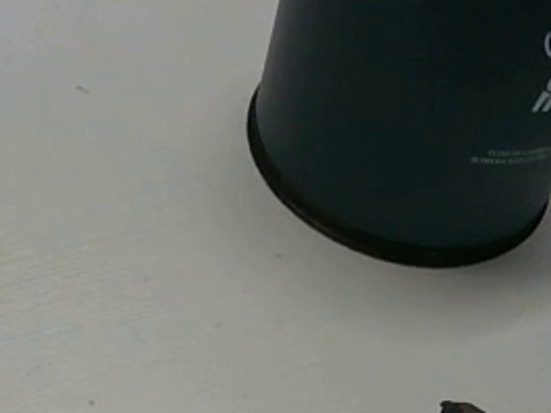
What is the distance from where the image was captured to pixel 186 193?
1.834 feet

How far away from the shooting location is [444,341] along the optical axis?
514 millimetres

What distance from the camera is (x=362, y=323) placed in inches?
20.14

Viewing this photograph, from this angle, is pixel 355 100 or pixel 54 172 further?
pixel 54 172

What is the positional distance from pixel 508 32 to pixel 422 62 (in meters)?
0.05

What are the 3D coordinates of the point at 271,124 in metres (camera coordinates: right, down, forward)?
(-0.003, -0.053, 0.563)

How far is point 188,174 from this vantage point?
570 millimetres

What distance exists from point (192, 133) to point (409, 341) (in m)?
0.22

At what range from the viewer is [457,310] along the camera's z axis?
0.53 m

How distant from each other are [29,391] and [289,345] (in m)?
0.16

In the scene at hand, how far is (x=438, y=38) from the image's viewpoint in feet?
1.44

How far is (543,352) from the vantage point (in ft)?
1.72

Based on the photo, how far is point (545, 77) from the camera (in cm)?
44.7

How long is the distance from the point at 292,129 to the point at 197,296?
0.414 feet

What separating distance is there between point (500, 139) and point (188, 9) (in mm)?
320

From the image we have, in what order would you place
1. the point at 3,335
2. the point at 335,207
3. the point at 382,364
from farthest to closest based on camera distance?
1. the point at 335,207
2. the point at 382,364
3. the point at 3,335

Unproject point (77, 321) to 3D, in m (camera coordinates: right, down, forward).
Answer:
(-0.118, 0.068, 0.474)

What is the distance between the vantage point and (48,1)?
0.67 metres

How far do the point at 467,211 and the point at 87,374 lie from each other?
25.7 cm

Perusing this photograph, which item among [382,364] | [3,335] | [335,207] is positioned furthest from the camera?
[335,207]

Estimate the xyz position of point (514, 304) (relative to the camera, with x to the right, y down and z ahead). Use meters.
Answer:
(0.160, 0.066, 0.546)

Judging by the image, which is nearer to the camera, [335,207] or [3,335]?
[3,335]
